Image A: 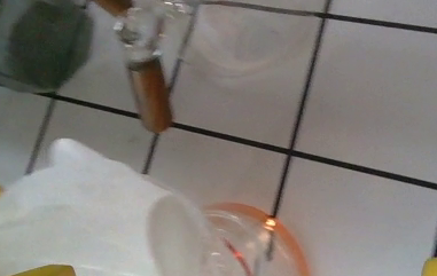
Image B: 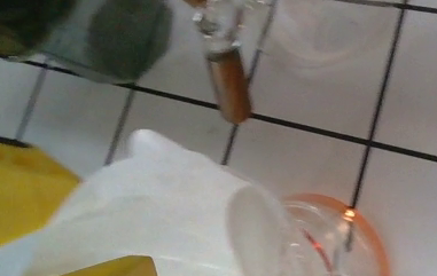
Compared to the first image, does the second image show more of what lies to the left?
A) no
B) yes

B

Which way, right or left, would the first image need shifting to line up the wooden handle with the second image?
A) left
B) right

B

